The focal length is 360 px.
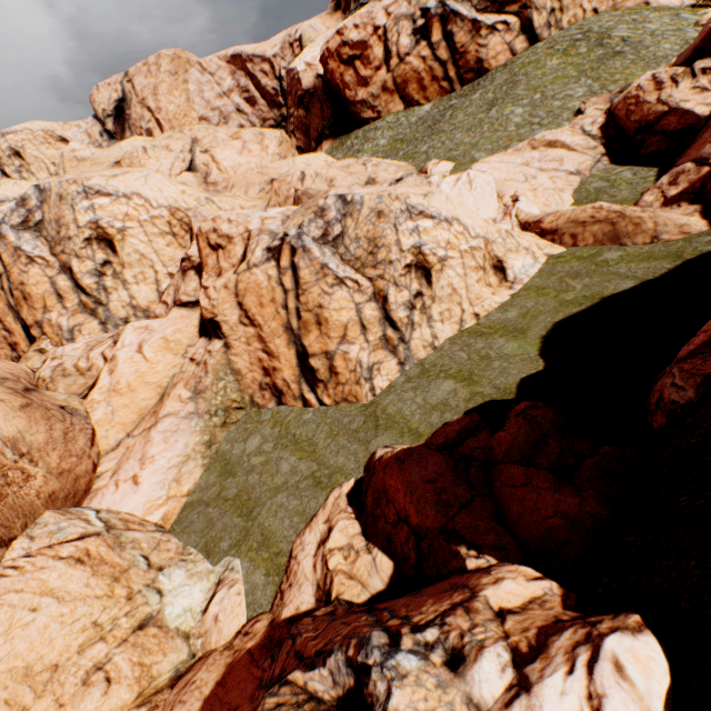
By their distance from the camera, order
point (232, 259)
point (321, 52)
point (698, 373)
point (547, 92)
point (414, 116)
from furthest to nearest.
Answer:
point (321, 52)
point (414, 116)
point (547, 92)
point (232, 259)
point (698, 373)

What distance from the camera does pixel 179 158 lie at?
1686 inches

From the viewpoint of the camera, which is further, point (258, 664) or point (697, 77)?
point (697, 77)

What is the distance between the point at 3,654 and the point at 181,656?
13.1ft

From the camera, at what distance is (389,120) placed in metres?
46.2

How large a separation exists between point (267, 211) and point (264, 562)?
1612cm

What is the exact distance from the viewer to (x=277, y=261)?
16516 mm

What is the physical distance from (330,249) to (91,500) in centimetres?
1521

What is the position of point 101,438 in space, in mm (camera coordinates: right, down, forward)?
(-12585, 4103, 17625)

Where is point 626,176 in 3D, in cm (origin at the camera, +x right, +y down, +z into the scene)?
(1666, -1105, 2189)

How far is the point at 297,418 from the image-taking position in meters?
16.5

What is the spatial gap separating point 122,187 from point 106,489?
24420mm

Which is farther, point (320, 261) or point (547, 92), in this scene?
point (547, 92)

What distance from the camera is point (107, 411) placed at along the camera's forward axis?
716 inches

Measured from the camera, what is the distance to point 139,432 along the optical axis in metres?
17.4

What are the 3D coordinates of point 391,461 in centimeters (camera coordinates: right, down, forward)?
(110, 323, 1083)

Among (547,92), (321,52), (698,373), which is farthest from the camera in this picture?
(321,52)

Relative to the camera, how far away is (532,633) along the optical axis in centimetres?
425

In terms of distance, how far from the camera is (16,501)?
1203 cm

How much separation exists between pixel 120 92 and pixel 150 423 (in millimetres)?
92600

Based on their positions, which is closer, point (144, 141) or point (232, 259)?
point (232, 259)

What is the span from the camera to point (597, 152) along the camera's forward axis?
23.9m

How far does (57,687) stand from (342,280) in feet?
47.4
